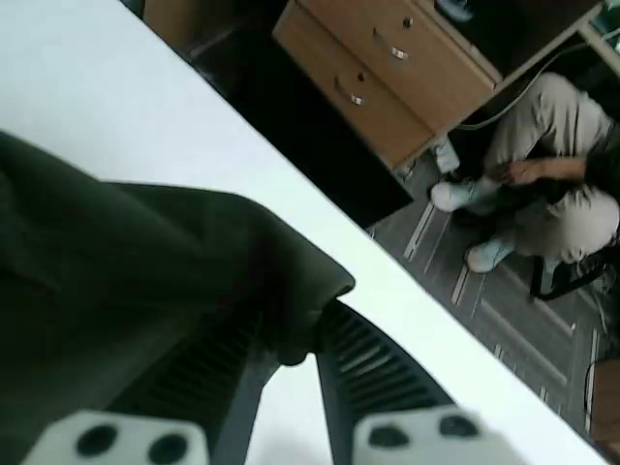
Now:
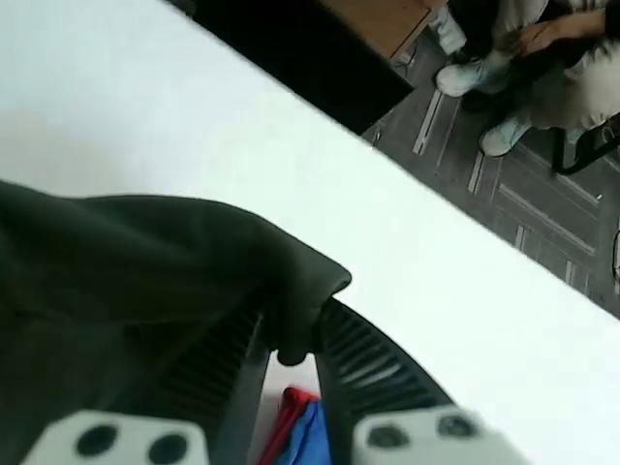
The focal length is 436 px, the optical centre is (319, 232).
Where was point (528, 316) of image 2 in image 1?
[514, 436]
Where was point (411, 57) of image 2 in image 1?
[409, 170]
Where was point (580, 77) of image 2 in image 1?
[561, 214]
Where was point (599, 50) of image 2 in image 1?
[579, 193]
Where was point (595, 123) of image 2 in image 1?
[573, 258]
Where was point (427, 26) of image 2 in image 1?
[429, 148]
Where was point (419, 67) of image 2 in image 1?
[416, 180]
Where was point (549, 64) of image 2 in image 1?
[534, 197]
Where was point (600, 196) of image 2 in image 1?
[573, 326]
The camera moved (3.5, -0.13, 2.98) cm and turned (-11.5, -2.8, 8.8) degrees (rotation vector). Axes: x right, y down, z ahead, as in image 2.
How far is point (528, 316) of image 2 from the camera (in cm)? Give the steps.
In image 1: (514, 436)
Lens distortion: small
Without the rotation = (514, 436) rotated by (11.5, 2.8, -8.8) degrees = (548, 309)
Shift in x = 548 − 528 = 20 px
Pixels from centre = 548 − 319 = 229 px
Depth = (focal length × move right − pixels from centre × move ahead) ÷ shift = (436 × 3.5 − 229 × 2.98) ÷ 20 = (1526 − 682.42) ÷ 20 = 843.58 ÷ 20 = 42.2 cm
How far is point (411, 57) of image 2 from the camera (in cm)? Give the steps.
In image 1: (409, 170)
Lens distortion: small
Without the rotation = (409, 170) rotated by (11.5, 2.8, -8.8) degrees = (419, 60)
Shift in x = 419 − 411 = 8 px, too small to triangulate
Estimated depth ≈ 147.7 cm
